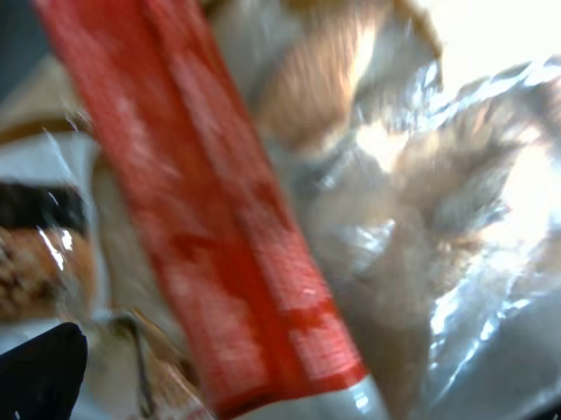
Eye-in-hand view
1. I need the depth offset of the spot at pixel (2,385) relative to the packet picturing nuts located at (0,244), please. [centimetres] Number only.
-3.9
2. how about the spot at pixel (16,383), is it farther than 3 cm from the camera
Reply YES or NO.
YES.
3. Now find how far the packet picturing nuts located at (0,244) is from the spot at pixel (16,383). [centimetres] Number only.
5.2
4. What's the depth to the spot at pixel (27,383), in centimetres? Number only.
7.3
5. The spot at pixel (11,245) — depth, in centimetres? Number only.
10.6
